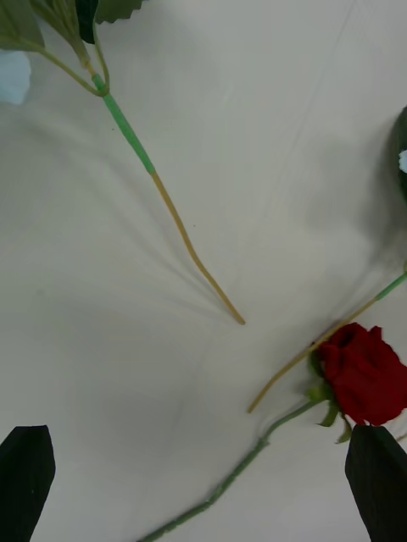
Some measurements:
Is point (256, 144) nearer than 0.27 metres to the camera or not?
Yes
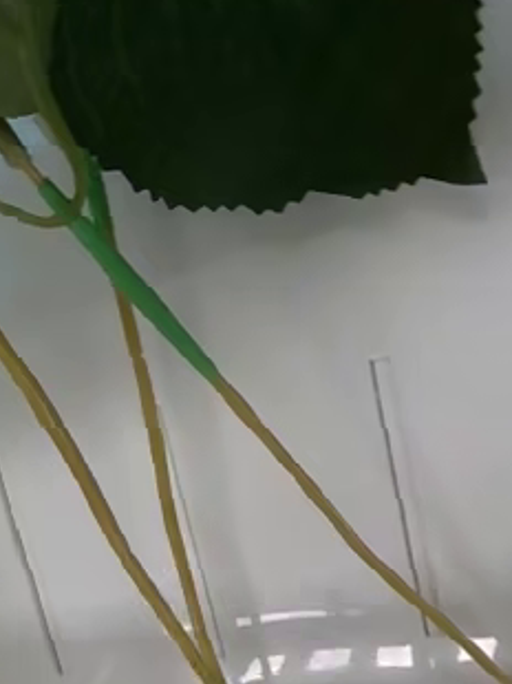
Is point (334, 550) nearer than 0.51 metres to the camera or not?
Yes
